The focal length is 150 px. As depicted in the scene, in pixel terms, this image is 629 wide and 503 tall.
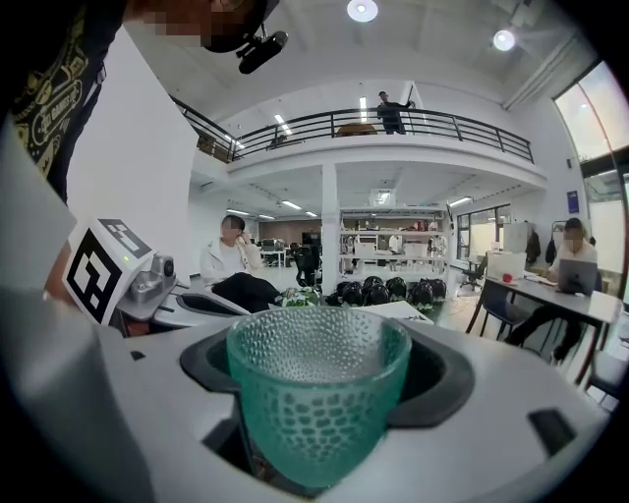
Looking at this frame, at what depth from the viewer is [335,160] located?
236.0 centimetres

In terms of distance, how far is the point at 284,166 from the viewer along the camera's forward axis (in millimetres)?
2608

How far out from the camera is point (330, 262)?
2.511m

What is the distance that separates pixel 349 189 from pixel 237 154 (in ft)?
10.932

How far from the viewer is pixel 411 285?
2194 mm

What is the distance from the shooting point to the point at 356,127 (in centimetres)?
243.1

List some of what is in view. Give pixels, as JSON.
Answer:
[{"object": "green glass cup", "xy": [317, 388]}]

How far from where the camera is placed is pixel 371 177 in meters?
3.409

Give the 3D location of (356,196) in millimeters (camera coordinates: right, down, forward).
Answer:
(1317, -1774, 4998)

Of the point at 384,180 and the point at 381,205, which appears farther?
the point at 384,180

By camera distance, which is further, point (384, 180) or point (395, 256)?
point (384, 180)

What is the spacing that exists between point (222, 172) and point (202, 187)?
1.257 m

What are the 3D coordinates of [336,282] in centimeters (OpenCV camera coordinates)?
(30.7, 61.9, 252.7)

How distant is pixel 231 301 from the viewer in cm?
102.4

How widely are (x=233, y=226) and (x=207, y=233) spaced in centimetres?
392.5

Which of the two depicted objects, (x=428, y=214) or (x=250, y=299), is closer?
(x=250, y=299)

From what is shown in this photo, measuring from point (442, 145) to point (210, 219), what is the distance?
6099mm

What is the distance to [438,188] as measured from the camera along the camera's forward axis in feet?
11.185
